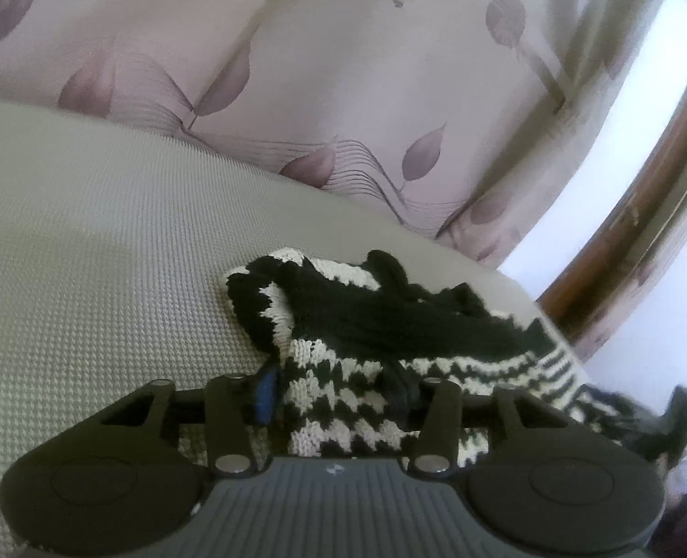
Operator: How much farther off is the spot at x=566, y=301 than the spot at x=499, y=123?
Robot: 749 mm.
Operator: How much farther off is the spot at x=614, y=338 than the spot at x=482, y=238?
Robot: 737 mm.
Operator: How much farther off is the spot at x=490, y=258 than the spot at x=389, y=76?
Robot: 359 mm.
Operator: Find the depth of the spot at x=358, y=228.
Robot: 361 mm.
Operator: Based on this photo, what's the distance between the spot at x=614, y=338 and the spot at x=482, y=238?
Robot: 1398 mm.
